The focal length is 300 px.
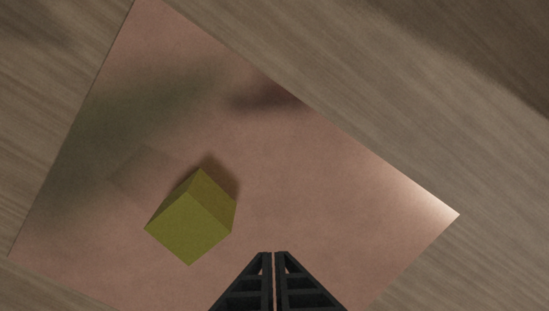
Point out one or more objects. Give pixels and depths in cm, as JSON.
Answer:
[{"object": "block", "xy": [193, 218], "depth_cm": 24.0}]

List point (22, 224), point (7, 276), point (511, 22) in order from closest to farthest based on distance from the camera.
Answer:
point (511, 22) < point (22, 224) < point (7, 276)

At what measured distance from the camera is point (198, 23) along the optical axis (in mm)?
241

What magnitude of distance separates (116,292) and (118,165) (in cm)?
15.2

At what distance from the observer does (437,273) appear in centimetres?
33.0

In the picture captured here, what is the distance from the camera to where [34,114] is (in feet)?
0.86

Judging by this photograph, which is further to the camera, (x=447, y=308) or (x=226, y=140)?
(x=447, y=308)

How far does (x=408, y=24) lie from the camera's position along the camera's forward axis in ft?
0.81

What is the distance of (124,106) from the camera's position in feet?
0.85

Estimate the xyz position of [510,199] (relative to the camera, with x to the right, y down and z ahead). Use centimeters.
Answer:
(24.1, 4.5, 30.2)

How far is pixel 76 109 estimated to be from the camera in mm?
261

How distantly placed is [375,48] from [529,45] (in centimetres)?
13.3

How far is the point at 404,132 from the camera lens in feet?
0.91

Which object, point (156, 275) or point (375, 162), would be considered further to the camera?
point (156, 275)

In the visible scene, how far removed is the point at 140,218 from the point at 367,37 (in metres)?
0.27

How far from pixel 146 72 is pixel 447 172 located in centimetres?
29.5

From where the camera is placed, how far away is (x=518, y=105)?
27.0 centimetres

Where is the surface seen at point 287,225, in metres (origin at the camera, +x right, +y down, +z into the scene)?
(0.013, 0.071, 0.303)
